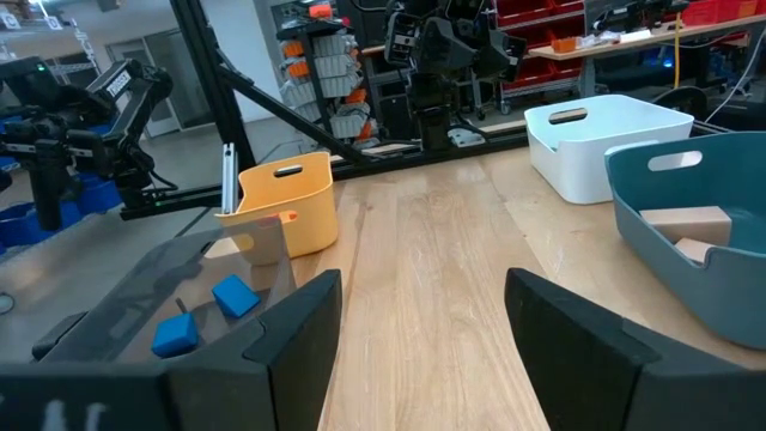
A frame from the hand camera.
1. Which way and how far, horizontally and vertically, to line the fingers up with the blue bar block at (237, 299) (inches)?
left: 6.1 in / down: 6.0 in
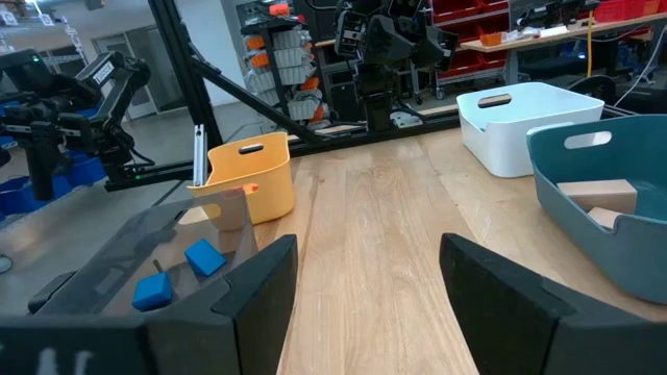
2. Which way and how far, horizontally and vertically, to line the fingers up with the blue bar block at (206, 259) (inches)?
left: 6.1 in / down: 6.0 in
